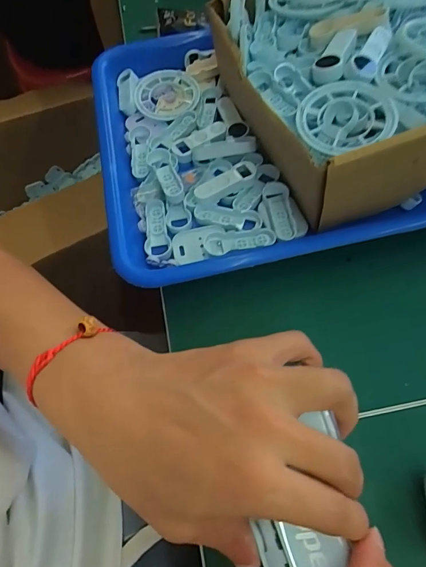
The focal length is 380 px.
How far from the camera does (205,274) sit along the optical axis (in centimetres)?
23.8

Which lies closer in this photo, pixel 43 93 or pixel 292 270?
pixel 292 270

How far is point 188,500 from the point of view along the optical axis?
5.63 inches

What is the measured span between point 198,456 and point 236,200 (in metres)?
0.19

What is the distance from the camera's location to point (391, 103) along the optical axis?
0.23m

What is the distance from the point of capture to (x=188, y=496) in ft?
0.47

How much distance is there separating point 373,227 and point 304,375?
4.94 inches

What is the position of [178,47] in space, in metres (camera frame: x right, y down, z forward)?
(-0.031, -0.213, 0.340)

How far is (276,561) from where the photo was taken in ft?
0.56

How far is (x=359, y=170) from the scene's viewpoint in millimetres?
208

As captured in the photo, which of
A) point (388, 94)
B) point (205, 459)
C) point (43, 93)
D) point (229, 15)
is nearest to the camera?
point (205, 459)

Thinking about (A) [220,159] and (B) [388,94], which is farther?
(A) [220,159]

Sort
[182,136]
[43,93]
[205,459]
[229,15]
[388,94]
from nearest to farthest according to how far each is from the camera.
[205,459]
[388,94]
[229,15]
[182,136]
[43,93]

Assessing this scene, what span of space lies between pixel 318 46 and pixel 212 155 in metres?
0.10

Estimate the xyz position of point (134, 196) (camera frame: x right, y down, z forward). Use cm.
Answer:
(-6.0, -6.6, 28.6)

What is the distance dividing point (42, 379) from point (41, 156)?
742 millimetres

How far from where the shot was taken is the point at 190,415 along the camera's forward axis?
15.0cm

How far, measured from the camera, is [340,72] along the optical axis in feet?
0.77

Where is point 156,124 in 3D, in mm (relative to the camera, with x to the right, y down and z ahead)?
(-49, -138, 326)

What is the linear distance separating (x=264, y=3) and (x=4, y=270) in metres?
0.26

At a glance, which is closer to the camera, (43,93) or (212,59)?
(212,59)

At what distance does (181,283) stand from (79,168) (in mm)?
671

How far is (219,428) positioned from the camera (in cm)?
14.5
